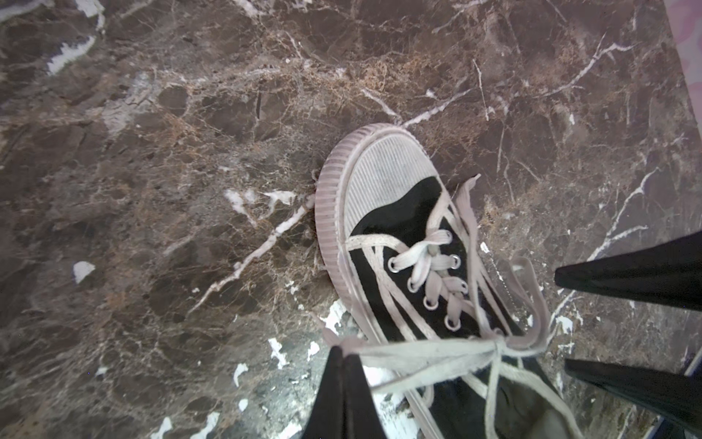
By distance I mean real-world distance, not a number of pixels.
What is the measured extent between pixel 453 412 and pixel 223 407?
5.35 inches

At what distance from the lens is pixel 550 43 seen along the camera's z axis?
0.886 ft

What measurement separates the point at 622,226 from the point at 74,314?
51.4 centimetres

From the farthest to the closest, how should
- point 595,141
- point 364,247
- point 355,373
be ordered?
point 595,141 → point 364,247 → point 355,373

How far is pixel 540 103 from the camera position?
260 mm

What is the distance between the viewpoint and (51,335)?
12.7 centimetres

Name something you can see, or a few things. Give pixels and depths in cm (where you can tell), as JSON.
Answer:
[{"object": "off-white laces", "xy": [429, 262]}, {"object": "knot", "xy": [497, 344], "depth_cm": 12.7}]

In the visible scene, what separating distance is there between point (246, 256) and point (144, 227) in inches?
2.29

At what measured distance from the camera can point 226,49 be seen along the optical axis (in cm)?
16.1

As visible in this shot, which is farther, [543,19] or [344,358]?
[543,19]

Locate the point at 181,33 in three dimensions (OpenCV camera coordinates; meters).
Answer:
(-0.099, -0.108, 0.153)

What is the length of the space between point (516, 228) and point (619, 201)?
181 millimetres

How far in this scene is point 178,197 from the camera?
0.149 meters

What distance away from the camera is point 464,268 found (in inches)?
6.19

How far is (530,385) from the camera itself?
0.144 m

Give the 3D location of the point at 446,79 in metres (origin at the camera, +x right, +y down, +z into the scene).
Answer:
(0.095, -0.117, 0.220)

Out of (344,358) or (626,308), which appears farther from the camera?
(626,308)

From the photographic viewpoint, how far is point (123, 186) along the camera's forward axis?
140 millimetres
